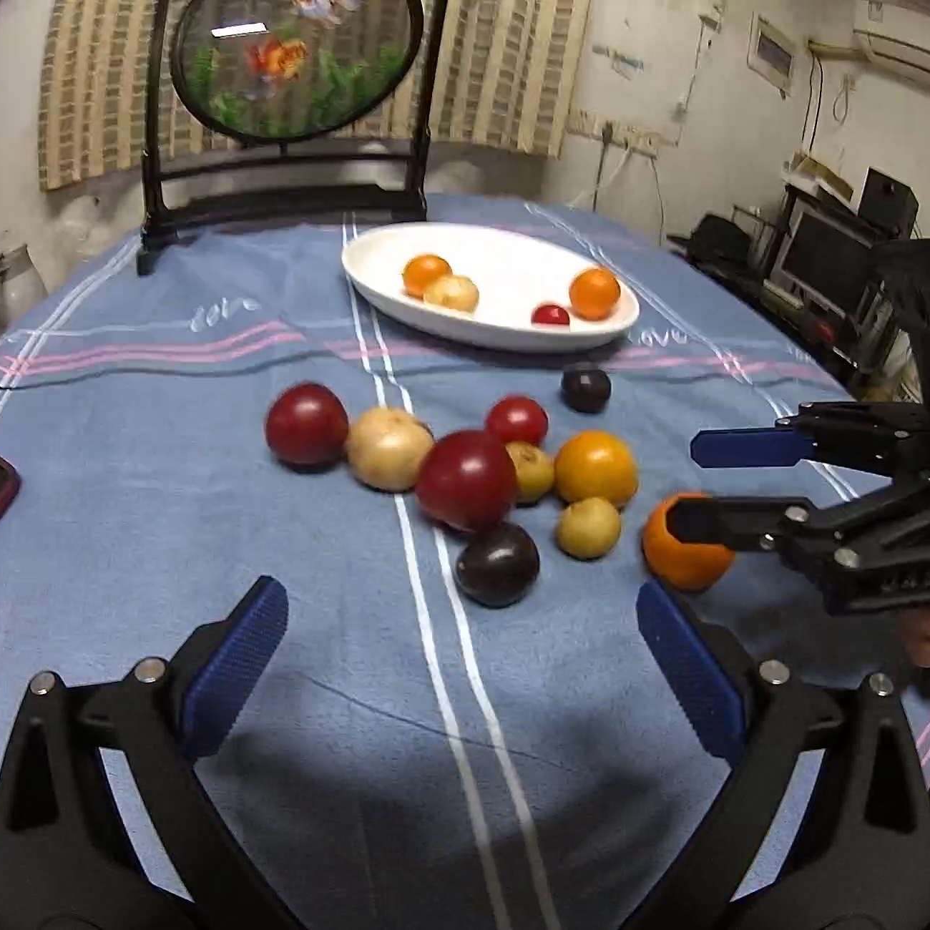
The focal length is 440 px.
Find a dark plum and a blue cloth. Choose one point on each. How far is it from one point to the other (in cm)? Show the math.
Dark plum: pixel (497, 566), depth: about 15.0 cm
Blue cloth: pixel (104, 516), depth: about 15.3 cm
Offset across the image: about 17.9 cm
Depth offset = 15.3 - 15.0 = 0.3 cm
Total distance = sqrt(offset across the image^2 + depth offset^2) = sqrt(17.9^2 + 0.3^2) = 17.9 cm
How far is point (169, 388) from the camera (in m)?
0.223
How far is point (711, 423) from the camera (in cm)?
27.0
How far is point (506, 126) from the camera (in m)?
0.844
